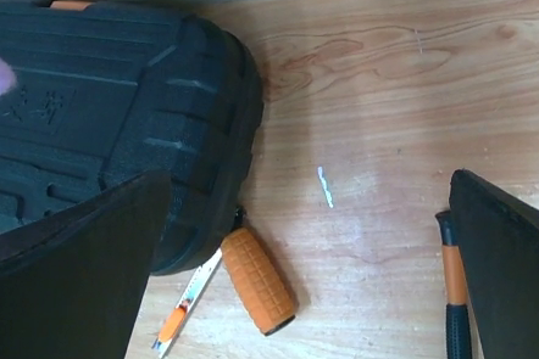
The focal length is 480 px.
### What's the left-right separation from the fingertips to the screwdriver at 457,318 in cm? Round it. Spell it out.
right seven centimetres

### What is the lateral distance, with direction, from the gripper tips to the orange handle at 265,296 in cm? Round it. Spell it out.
left three centimetres

